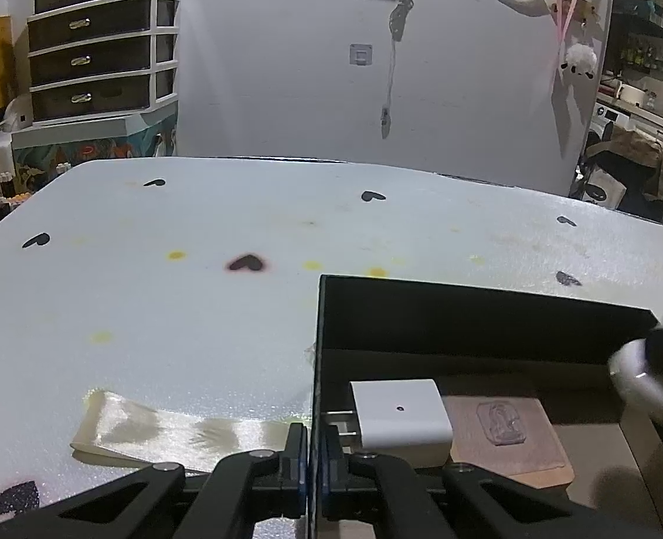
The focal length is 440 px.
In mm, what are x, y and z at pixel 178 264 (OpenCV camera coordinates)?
(-120, -6, 331)

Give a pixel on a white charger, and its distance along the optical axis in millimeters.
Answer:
(401, 412), 184 millimeters

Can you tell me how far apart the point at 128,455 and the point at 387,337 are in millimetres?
140

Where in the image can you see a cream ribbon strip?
(182, 427)

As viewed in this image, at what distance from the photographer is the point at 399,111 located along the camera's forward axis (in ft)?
3.577

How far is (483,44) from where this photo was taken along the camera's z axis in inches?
38.64

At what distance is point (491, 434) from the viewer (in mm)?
191

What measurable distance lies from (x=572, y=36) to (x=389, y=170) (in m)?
0.837

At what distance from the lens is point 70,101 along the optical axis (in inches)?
32.88

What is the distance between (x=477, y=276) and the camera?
0.357 meters

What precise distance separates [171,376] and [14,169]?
937mm

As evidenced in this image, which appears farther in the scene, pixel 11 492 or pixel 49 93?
pixel 49 93

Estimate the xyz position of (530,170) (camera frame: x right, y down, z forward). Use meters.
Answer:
(0.563, -0.295, 1.143)

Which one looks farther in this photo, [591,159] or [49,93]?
[591,159]

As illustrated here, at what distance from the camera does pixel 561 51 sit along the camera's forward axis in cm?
95.4

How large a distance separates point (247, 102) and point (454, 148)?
558 mm

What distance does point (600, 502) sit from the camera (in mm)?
170

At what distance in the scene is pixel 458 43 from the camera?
98.7 cm

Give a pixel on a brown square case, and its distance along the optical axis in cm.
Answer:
(507, 441), 18.7 cm

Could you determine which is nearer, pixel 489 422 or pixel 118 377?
pixel 489 422

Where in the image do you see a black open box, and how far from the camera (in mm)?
[486,315], 212 mm
